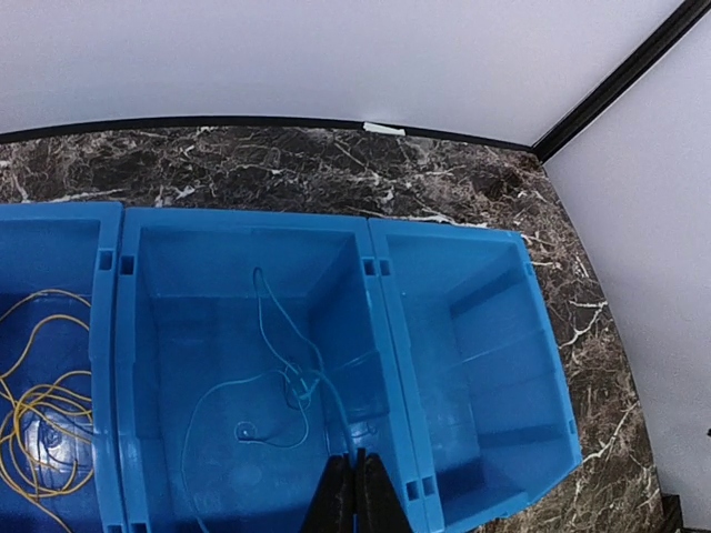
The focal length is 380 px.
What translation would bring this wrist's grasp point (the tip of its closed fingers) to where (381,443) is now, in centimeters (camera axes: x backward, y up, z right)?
(-11.2, -4.7, 1.8)

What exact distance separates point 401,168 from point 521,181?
0.236 metres

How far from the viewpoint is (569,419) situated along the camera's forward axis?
9.64 inches

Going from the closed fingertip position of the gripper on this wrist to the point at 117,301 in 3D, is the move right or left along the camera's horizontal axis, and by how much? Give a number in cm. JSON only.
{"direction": "left", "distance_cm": 11.8}

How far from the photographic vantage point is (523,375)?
11.37 inches

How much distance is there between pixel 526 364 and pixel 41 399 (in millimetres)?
382

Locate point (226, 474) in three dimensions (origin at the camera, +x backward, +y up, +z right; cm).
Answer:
(-24.4, -15.2, -8.9)

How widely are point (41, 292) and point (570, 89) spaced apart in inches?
29.78

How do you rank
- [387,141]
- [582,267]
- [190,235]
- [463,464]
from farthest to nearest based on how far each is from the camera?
1. [582,267]
2. [387,141]
3. [463,464]
4. [190,235]

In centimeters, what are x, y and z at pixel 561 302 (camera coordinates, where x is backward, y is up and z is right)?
(-47.1, -4.8, 29.9)

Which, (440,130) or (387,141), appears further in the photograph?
(440,130)

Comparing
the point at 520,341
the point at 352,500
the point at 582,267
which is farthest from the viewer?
the point at 582,267

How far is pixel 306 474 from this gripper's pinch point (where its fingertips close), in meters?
0.205

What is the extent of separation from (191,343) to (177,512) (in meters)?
0.131

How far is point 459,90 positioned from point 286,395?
451mm

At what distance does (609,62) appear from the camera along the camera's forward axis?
18.35 inches

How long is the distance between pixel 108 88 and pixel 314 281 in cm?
30.3

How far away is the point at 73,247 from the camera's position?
0.632ft

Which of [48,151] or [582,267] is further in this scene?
[582,267]

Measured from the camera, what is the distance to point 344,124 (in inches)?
18.99

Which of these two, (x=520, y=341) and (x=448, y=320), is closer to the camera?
(x=520, y=341)

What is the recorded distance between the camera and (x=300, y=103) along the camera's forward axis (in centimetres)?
43.7

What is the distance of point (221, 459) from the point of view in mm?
248

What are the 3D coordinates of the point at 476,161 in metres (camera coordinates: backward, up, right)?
(-0.527, 0.158, 0.192)

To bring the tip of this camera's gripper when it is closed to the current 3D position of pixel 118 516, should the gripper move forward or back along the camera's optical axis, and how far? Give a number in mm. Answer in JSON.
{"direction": "forward", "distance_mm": 31}

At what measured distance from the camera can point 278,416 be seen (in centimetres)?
27.8

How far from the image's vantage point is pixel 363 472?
81mm
